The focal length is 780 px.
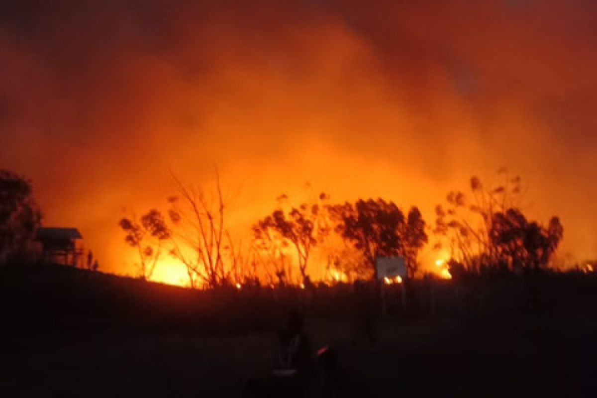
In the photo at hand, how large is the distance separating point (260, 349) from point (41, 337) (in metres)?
7.00

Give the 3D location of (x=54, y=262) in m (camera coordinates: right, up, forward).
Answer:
(-12.20, -3.20, 39.22)

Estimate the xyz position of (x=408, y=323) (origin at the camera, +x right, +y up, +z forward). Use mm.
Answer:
(3949, -4486, 28172)

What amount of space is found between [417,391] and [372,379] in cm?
160

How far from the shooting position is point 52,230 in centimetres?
4725

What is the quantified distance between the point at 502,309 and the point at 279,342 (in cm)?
2188

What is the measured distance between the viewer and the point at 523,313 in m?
30.8

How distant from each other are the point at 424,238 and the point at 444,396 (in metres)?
38.1

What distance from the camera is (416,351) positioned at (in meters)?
19.8

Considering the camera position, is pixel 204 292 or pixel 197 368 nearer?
pixel 197 368

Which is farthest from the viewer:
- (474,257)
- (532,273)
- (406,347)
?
(474,257)

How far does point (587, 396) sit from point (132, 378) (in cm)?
874

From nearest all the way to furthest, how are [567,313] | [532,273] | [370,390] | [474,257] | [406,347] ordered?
1. [370,390]
2. [406,347]
3. [567,313]
4. [532,273]
5. [474,257]

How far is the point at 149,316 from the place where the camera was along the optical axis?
2802 centimetres

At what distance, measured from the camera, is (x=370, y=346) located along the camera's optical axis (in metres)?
21.1

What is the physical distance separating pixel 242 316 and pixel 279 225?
1827 cm

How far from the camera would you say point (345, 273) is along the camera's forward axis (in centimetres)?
4850

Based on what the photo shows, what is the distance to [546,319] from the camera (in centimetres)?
2789

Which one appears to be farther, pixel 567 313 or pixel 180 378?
pixel 567 313

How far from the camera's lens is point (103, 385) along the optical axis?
50.0ft

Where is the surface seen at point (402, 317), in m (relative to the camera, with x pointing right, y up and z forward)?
(4.05, -4.61, 30.41)

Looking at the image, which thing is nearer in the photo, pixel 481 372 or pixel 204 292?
pixel 481 372

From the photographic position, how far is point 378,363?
18.1 m
